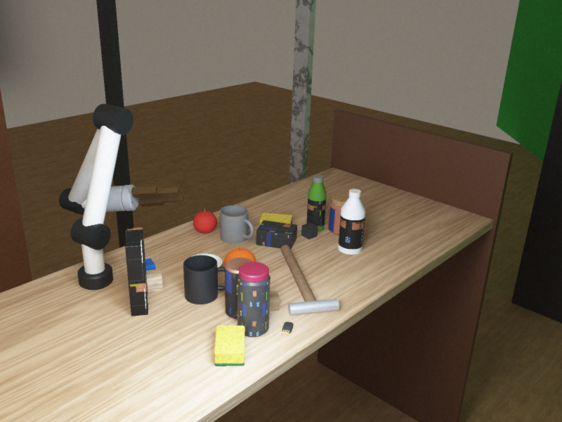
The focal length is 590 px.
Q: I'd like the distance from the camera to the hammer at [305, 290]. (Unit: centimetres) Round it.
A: around 134 cm
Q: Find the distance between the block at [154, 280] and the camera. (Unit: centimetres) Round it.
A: around 135 cm
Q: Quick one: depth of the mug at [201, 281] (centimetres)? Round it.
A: around 130 cm
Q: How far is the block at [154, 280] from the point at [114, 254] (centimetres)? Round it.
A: around 22 cm
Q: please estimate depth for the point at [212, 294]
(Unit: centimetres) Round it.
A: around 132 cm
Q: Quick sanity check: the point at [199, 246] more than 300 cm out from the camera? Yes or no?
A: no
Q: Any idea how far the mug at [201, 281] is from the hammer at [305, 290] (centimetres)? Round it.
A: around 24 cm
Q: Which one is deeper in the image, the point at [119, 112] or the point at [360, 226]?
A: the point at [360, 226]
